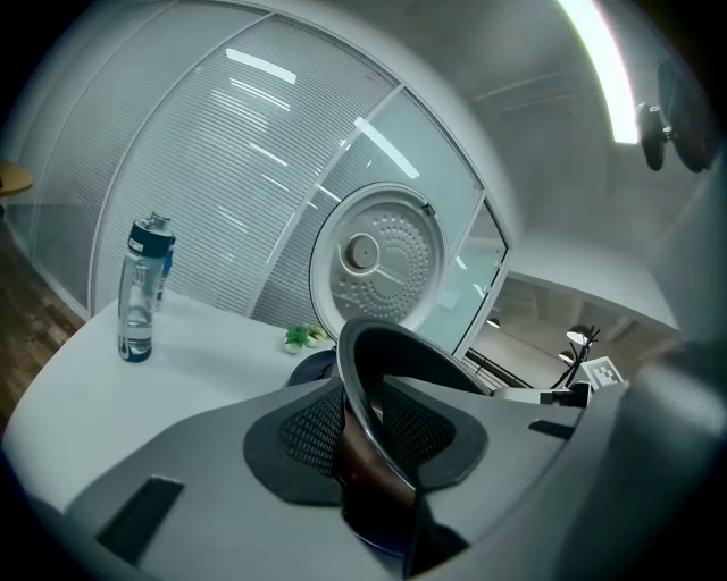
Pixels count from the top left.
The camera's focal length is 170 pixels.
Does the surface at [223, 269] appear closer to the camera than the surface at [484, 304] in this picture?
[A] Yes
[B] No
A
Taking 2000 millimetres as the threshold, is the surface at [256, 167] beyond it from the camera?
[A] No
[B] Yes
A
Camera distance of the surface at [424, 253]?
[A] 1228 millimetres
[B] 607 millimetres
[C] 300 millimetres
C
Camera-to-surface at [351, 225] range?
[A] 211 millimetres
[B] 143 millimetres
A
